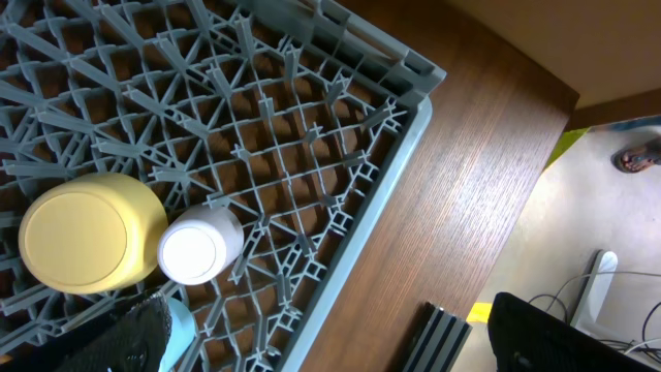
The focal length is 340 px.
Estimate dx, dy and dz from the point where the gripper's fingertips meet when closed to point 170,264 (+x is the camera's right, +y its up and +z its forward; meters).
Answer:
(-0.133, -0.032, 0.190)

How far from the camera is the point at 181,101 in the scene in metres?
0.37

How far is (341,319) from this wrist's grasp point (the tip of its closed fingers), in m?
0.35

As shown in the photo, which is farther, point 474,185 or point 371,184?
point 474,185

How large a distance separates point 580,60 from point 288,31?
357 mm

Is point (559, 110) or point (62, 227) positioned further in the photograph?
point (559, 110)

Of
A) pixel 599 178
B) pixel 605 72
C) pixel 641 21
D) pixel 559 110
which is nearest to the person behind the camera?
pixel 641 21

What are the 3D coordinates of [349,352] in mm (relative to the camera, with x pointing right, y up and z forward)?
(28, -211, 421)

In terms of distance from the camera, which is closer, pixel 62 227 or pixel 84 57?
pixel 62 227

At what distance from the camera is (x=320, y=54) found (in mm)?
388

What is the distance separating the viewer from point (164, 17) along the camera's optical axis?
0.36 meters

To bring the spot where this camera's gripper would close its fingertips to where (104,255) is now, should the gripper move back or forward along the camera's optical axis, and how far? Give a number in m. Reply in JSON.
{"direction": "forward", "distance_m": 0.194}

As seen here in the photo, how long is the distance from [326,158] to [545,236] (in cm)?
132.4

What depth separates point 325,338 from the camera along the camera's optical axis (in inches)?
16.37

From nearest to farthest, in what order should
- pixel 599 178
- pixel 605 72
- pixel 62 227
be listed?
pixel 62 227
pixel 605 72
pixel 599 178

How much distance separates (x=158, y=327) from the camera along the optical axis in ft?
0.29

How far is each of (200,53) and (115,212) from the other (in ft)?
0.64

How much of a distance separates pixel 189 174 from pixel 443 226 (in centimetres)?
31.8

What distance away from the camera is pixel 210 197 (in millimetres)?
360

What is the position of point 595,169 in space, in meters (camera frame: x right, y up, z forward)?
(1.120, 0.064, 1.387)

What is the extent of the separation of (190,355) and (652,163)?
1.89 metres

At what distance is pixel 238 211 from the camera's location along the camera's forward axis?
1.260 feet

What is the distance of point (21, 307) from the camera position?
0.30 metres

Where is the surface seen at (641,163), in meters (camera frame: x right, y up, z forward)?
(1.339, 0.092, 1.414)

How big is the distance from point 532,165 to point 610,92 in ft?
0.43

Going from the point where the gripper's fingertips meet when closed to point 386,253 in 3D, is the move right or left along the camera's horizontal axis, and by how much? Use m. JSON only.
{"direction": "right", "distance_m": 0.075}

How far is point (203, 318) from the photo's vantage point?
383 mm
